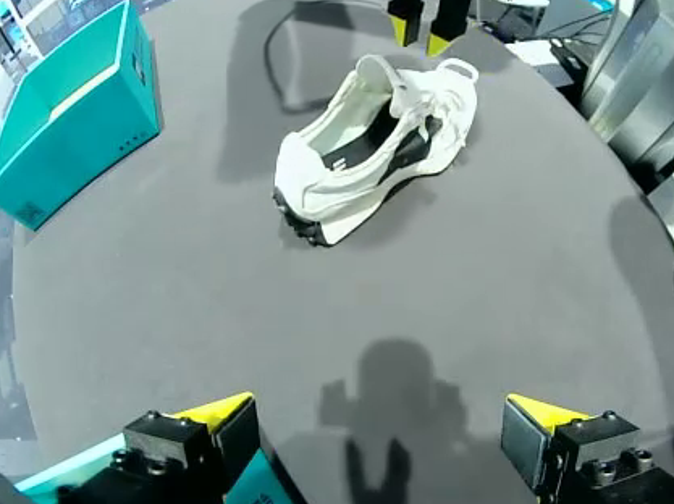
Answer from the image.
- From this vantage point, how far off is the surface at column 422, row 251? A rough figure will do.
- 35 cm.
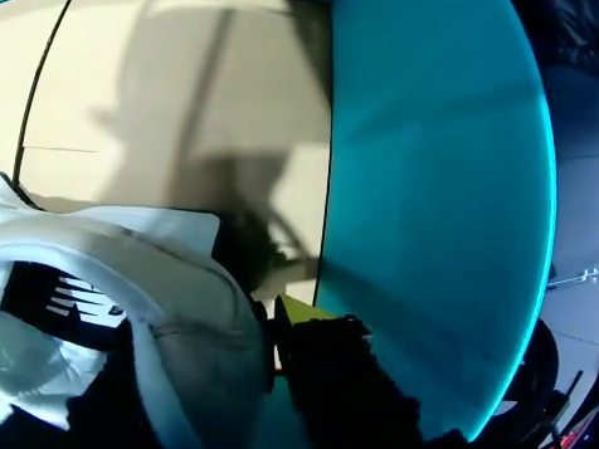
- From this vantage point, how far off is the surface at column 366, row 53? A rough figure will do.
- 12 cm.
